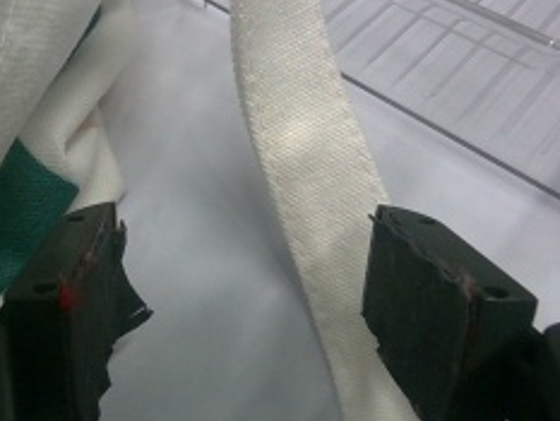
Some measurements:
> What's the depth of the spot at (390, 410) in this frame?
9.2 cm
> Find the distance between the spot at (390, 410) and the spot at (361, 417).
0.9 cm
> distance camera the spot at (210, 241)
11.9 cm
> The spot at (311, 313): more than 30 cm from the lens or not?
Nope
